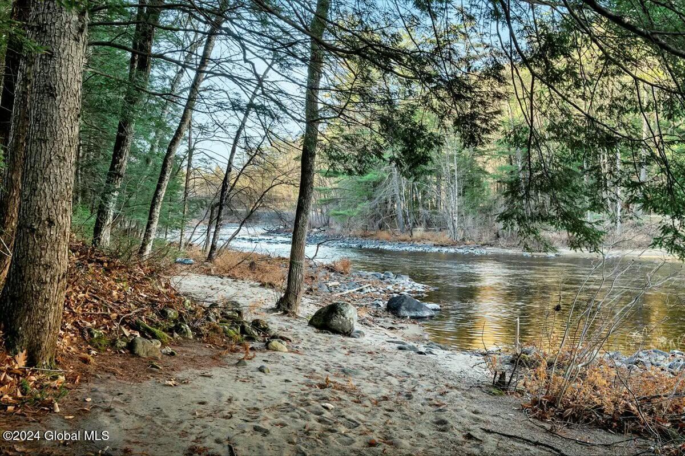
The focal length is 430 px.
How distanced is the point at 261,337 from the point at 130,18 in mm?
5056

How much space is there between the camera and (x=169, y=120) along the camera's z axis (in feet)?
36.6

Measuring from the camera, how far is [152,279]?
6863mm

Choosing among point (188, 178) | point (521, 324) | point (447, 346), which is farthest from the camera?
point (188, 178)

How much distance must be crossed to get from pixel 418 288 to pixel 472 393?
396 inches

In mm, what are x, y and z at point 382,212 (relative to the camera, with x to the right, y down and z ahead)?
(3745, -1461, 40344)

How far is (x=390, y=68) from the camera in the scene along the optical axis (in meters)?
4.47

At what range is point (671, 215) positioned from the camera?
4.41m

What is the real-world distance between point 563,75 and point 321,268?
46.1ft

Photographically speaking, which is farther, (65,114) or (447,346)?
(447,346)

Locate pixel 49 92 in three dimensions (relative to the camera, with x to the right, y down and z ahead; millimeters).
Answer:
(-2527, -1169, 3738)

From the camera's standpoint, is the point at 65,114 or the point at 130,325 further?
the point at 130,325

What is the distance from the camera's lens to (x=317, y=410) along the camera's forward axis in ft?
14.0

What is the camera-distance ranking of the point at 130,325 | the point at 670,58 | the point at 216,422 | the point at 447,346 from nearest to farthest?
the point at 216,422 < the point at 670,58 < the point at 130,325 < the point at 447,346

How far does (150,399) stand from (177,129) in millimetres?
7041

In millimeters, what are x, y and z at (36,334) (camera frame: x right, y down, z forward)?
(-2734, 952, 3877)

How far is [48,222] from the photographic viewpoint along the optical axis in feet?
12.6

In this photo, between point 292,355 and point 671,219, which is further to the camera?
point 292,355

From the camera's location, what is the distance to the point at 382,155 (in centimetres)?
552

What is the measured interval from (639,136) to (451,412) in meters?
3.71

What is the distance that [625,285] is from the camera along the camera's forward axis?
45.9ft

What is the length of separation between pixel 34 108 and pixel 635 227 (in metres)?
7.60

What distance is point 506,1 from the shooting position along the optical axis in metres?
4.23
